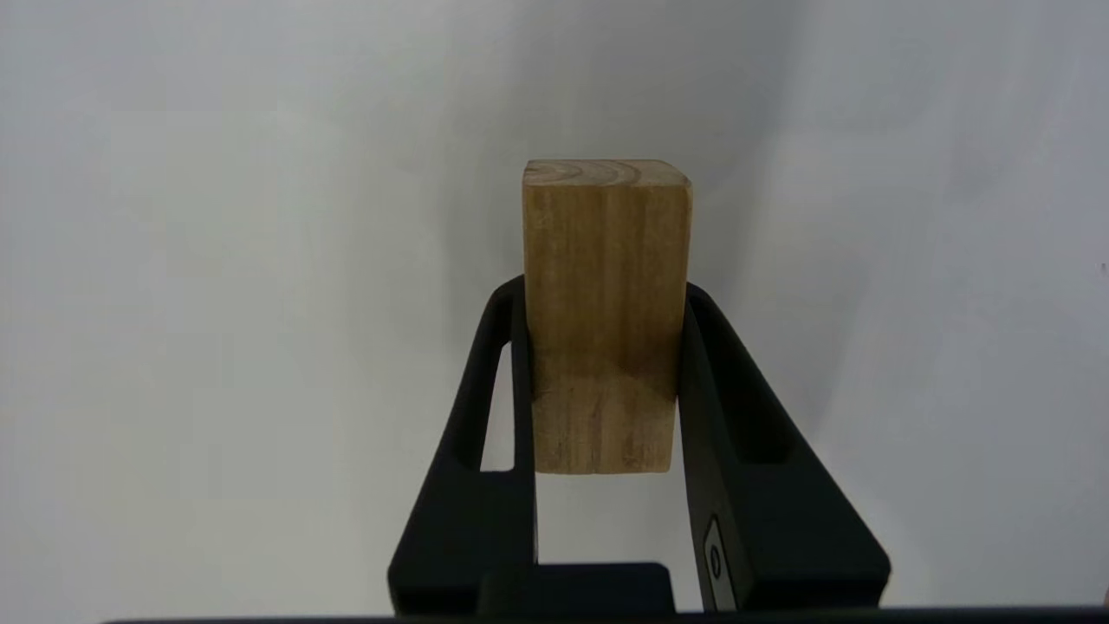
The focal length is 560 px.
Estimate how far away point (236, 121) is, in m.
0.123
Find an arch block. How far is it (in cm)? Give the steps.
Location: (605, 285)
Edges: (527, 317), (683, 317)
Apparent size = 683 - 527 = 156 px
Physical size ≈ 2.8 cm
Distance = focal length · physical size / apparent size = 560 · 2.8 / 156 = 10.1 cm
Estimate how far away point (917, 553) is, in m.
0.186
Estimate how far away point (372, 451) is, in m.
0.163
